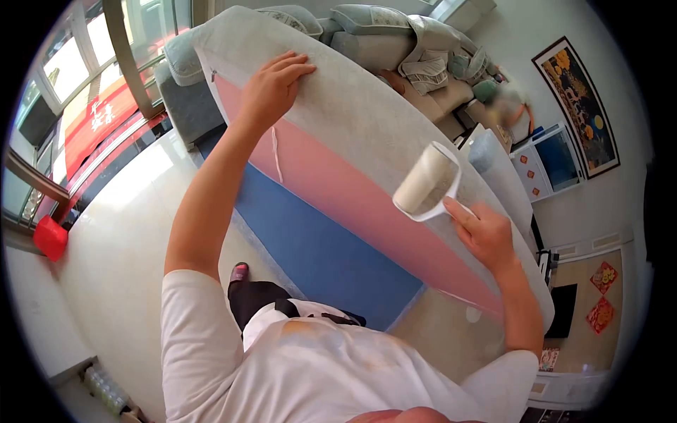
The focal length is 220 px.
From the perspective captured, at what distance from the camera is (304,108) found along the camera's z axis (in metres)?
0.315

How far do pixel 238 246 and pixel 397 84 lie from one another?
55.94 inches

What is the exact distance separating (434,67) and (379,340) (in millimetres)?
2036

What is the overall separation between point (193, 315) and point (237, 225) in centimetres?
93.1

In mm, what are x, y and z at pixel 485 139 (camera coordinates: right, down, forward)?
(970, -454, 1045)

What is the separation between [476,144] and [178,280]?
1513mm

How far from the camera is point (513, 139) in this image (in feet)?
6.629

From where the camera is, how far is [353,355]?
0.808ft

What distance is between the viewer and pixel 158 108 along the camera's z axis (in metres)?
1.077

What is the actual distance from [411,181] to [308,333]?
27.3cm

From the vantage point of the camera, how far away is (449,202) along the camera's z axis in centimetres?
27.5

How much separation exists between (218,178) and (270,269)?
88.3cm

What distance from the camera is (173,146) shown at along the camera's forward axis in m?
1.635

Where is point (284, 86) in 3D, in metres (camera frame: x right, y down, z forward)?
(-0.062, -0.171, 0.253)

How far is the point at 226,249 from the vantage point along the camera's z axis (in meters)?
1.156

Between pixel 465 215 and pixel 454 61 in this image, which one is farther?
pixel 454 61

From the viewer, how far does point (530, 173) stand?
207.2cm

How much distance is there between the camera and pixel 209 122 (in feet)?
2.979

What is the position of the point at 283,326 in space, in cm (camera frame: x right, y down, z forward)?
(-7.6, 18.2, 30.5)
